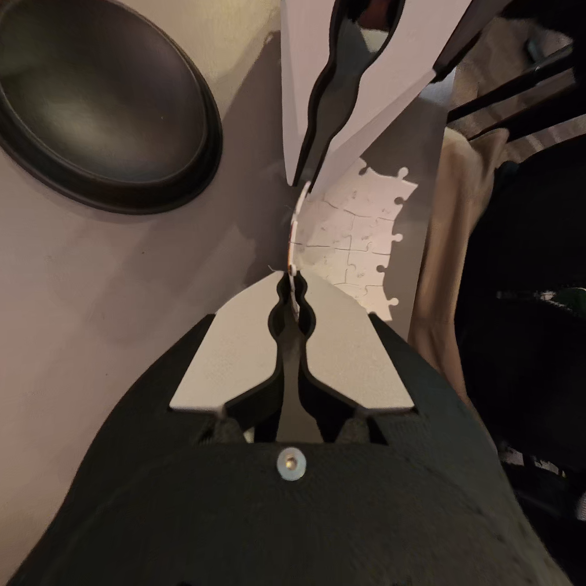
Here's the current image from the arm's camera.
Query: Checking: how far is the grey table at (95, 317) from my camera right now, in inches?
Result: Approx. 5 inches
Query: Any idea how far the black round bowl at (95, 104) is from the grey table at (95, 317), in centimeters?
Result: Approx. 9 centimeters
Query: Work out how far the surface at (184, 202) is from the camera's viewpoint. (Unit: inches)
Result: Approx. 5 inches
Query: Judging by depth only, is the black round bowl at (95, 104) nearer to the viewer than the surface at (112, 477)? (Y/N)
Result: N
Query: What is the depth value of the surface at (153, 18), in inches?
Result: Approx. 5 inches
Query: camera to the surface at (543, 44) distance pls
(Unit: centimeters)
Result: Approx. 179 centimeters
